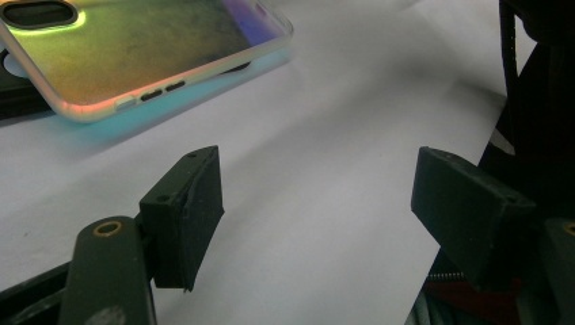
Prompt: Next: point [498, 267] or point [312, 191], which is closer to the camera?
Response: Point [498, 267].

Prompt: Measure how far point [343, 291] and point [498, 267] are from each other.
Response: 0.095 m.

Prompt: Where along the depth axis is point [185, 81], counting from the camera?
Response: 0.156 m.

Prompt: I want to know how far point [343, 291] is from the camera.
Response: 0.156 m.

